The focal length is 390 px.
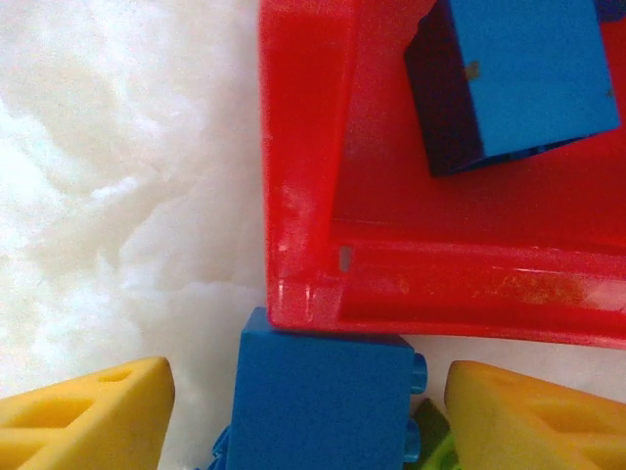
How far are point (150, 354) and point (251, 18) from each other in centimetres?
10.5

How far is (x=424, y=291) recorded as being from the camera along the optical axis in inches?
2.99

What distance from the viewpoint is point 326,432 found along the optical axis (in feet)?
0.273

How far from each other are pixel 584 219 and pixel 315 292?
93mm

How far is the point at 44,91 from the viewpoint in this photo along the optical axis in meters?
0.112

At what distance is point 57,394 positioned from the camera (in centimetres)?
7.1

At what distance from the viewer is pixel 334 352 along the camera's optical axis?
8.3 centimetres

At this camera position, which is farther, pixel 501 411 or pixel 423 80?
pixel 423 80

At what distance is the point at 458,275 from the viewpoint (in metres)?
0.073

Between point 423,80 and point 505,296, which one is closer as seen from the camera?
point 505,296

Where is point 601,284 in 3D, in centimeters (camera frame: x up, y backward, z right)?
(-0.9, -7.5, 5.8)

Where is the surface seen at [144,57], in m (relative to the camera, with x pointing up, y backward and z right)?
(0.054, -0.113, -0.048)

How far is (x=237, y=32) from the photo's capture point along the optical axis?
4.50 inches

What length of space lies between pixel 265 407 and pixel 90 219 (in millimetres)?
75

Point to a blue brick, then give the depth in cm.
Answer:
[523,79], 8.2 cm

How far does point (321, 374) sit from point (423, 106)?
7.7 cm

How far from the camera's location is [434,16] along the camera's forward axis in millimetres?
89
